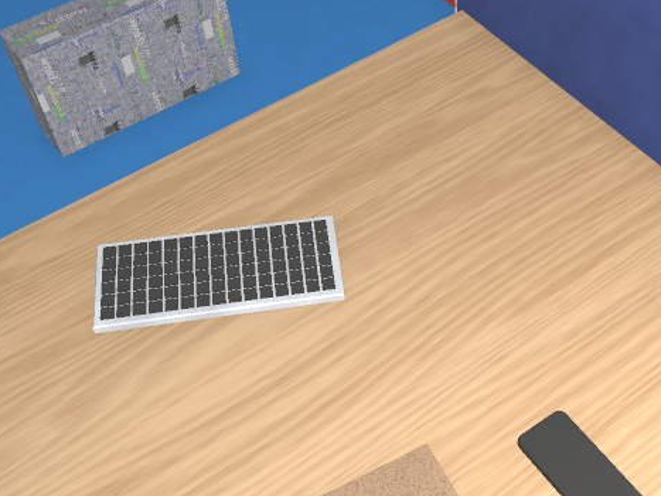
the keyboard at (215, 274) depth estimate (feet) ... 3.9
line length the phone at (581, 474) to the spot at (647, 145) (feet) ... 1.7
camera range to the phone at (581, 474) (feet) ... 3.2
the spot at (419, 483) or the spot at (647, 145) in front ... spot at (419, 483)
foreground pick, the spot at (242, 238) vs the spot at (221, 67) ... spot at (242, 238)
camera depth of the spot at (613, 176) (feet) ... 4.1
